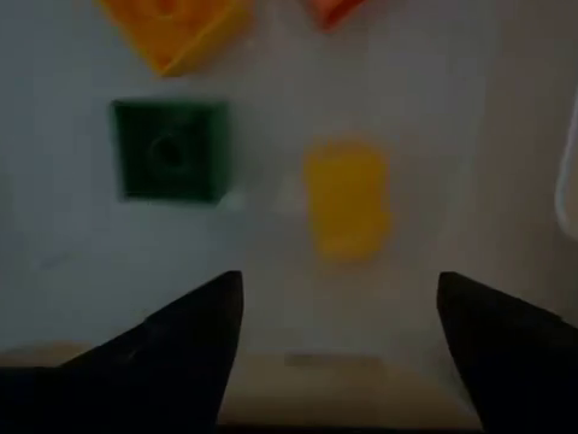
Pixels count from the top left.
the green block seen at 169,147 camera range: 12.9 cm.
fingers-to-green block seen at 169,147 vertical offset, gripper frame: 3.3 cm up.
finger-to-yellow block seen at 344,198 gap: 2.7 cm.
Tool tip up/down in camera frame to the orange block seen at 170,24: Up.
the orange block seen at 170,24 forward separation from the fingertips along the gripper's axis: 3.5 cm.
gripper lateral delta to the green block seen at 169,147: 5.6 cm to the left.
